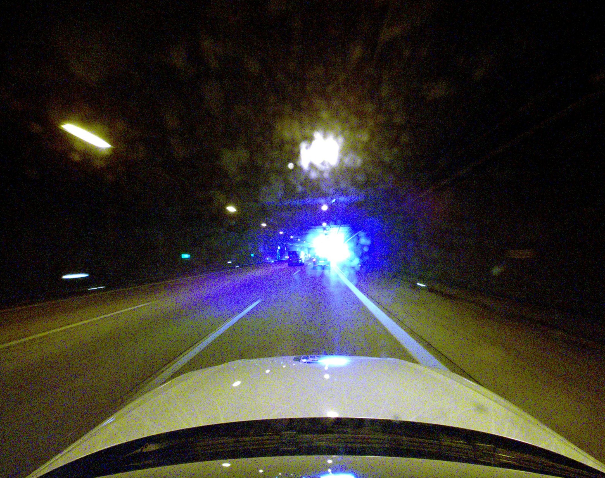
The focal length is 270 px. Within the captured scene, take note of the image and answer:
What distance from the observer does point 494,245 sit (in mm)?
7813

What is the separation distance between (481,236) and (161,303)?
10.4 meters

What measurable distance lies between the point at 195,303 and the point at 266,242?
43.3 m

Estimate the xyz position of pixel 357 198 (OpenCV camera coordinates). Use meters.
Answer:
(4.00, -2.86, 19.63)

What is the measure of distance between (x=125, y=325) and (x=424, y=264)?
1235cm

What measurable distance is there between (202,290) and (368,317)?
26.7ft

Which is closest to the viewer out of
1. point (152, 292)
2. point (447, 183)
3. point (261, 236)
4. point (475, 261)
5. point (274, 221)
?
point (475, 261)

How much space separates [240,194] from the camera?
52.0 ft

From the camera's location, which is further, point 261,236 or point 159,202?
point 261,236

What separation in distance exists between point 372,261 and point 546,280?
2142cm

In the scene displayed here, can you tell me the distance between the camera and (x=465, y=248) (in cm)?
941

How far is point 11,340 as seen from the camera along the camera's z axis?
5121 mm

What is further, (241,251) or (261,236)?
(261,236)

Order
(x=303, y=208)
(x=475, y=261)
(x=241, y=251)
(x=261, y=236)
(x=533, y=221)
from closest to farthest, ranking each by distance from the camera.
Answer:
(x=533, y=221) → (x=475, y=261) → (x=303, y=208) → (x=241, y=251) → (x=261, y=236)

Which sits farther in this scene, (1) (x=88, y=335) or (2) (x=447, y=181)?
(2) (x=447, y=181)

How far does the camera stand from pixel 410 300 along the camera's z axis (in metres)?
8.38

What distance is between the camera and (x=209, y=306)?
8.16 metres

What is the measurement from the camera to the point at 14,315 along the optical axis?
733cm

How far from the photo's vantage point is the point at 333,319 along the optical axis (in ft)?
20.0

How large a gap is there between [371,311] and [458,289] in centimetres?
472

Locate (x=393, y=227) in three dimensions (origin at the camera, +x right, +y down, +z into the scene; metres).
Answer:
(6.33, -0.77, 18.78)

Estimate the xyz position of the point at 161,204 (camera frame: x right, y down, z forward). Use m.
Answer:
(-8.73, -2.11, 17.33)

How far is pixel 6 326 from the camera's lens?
615 cm
